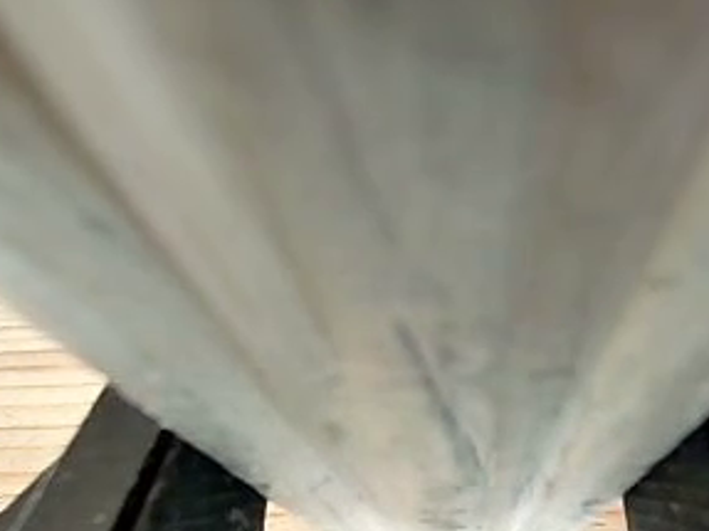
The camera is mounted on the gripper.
Would the leg located at x=401, y=85 be more than 0.8in from the camera in this shot? Answer yes or no. Answer: yes
Would the spot at pixel x=692, y=507 be more than 3in from the camera in this shot? Answer yes or no. Answer: no
Would the spot at pixel x=154, y=258 be more than 3in from the camera in this shot? Answer yes or no. Answer: no
